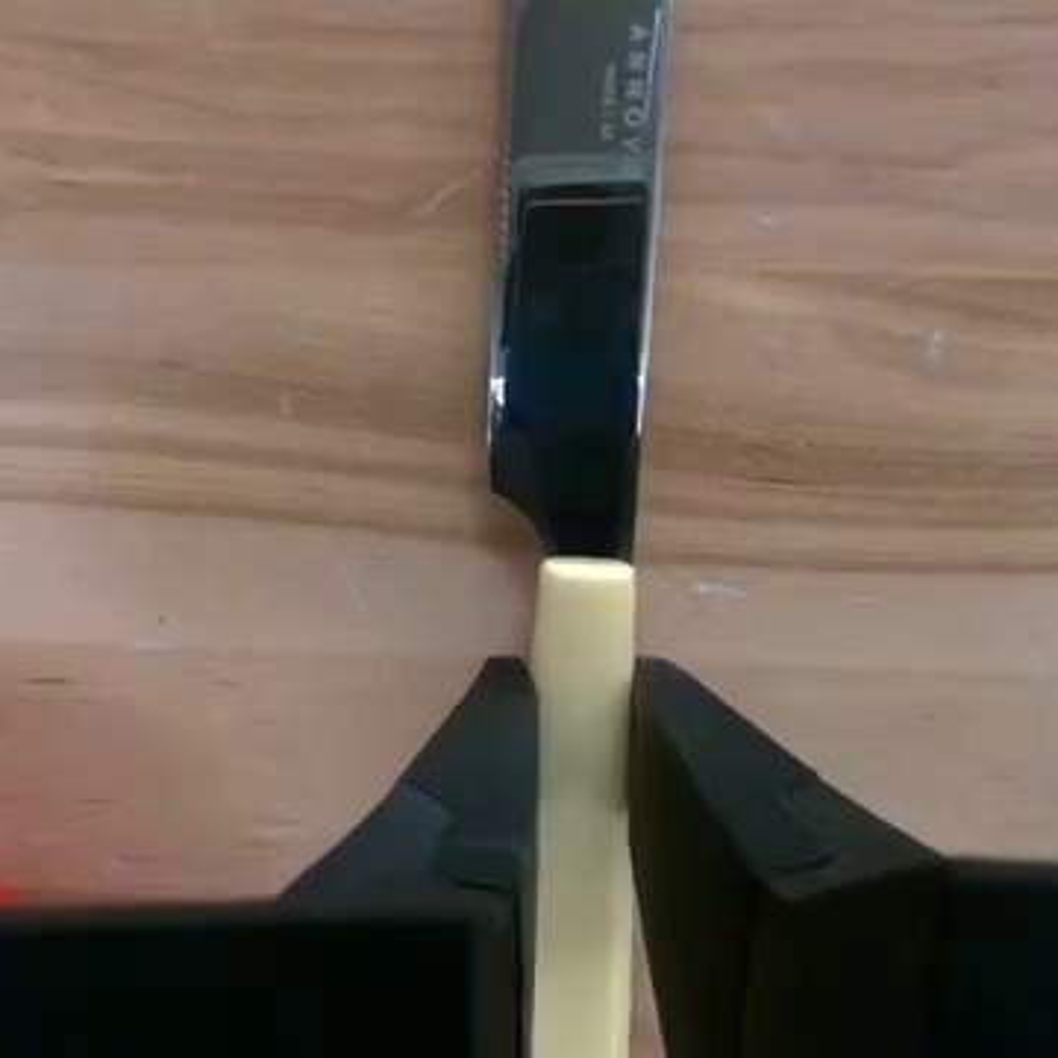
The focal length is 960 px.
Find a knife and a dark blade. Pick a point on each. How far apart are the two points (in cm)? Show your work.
Knife: pixel (586, 104), depth ~ 9.2 cm
Dark blade: pixel (545, 357), depth ~ 9.7 cm
Difference across the image ~ 2.4 cm
Depth difference = 9.7 - 9.2 = 0.5 cm
Total distance = sqrt(difference across the image**2 + depth difference**2) = sqrt(2.4**2 + 0.5**2) = 2.5 cm
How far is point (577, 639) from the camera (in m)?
0.097
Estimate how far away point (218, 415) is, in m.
0.106
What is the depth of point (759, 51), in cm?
9.7
